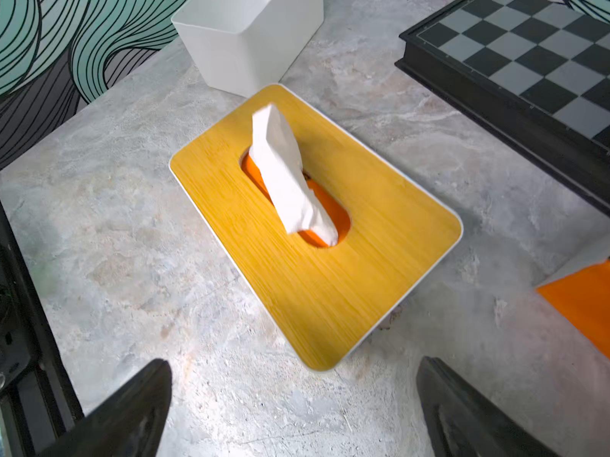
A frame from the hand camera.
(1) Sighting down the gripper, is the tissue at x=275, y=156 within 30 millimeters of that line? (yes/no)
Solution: No.
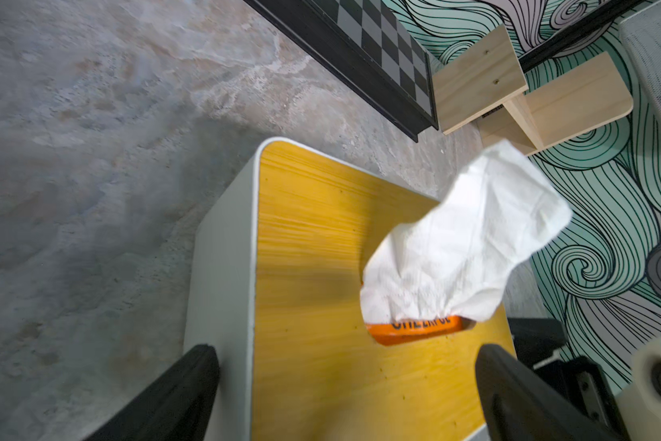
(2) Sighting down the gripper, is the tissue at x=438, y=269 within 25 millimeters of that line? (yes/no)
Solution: No.
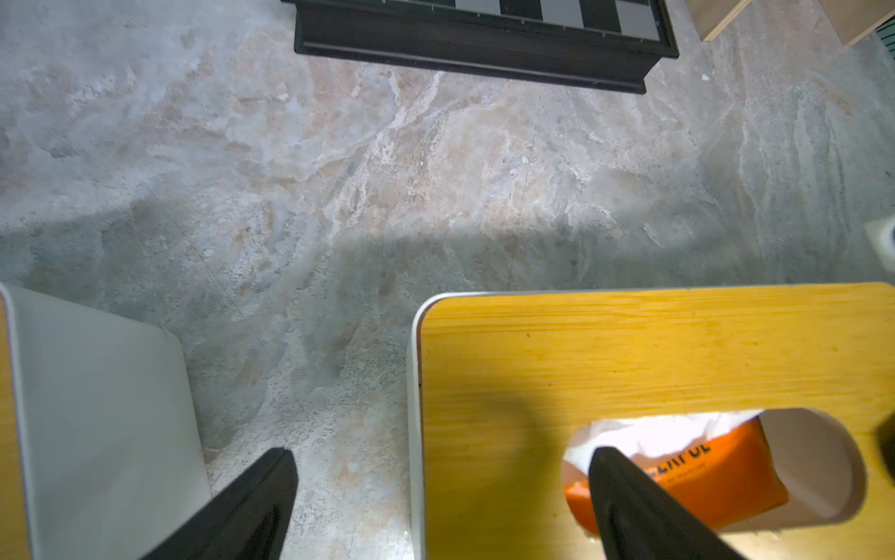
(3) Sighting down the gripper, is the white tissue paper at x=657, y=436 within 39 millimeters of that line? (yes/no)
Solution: No.
